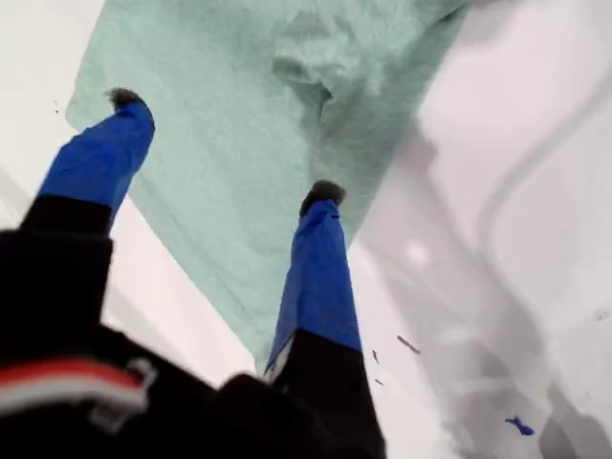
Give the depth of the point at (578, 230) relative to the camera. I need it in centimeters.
21.9
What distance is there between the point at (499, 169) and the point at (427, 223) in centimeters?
4.4
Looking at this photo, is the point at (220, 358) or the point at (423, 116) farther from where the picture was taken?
point at (220, 358)
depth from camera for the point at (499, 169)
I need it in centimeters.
22.6
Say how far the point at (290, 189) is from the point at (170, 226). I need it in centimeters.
10.5
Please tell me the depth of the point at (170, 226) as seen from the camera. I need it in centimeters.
33.6
